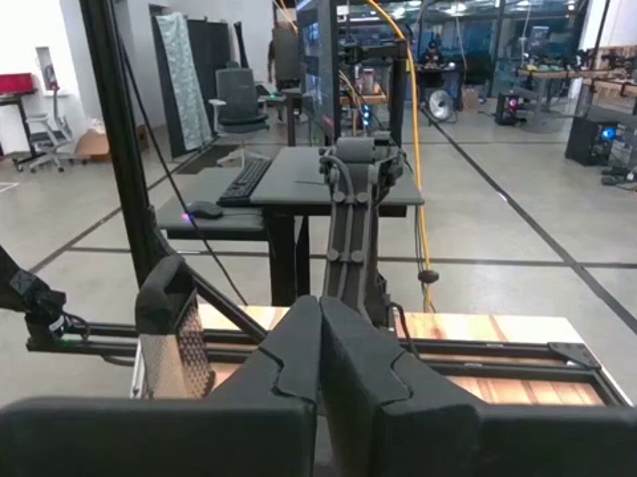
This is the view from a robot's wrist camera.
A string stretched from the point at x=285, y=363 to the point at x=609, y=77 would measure 247.5 in.
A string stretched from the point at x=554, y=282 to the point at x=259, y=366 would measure 120.1 in.
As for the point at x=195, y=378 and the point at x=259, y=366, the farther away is the point at x=195, y=378.
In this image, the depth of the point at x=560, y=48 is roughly 243.9 in.
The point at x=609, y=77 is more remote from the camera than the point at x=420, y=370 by 198.3 in.
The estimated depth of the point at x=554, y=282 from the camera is 107.9 in.
